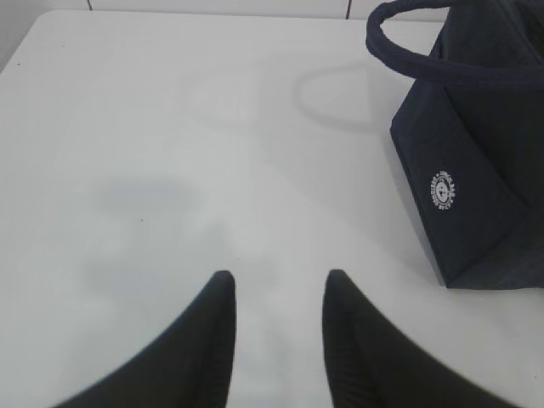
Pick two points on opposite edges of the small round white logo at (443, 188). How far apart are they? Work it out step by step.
Physical span ≈ 2.5 cm
Opposite edges: (443, 171), (443, 209)
Apparent span = 209 − 171 = 38 px
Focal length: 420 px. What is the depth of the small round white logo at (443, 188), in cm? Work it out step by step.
Depth = focal length × physical span ÷ apparent span = 420 × 2.5 ÷ 38 = 27.6 cm
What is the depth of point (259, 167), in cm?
35.7
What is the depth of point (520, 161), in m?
0.209
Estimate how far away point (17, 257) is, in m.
0.297
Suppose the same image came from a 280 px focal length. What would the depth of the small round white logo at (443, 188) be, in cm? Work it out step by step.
Depth = focal length × physical span ÷ apparent span = 280 × 2.5 ÷ 38 = 18.4 cm
